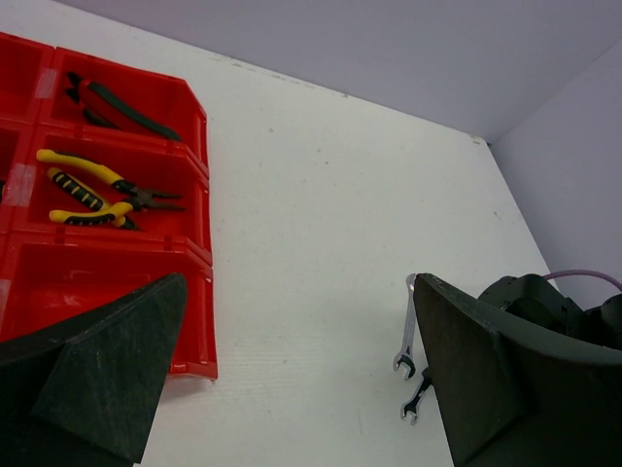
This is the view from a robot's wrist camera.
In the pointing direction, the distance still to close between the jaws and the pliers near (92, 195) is 7.5 in.
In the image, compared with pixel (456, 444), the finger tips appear higher.
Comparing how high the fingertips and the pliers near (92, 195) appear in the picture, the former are lower.
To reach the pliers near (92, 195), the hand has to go left.
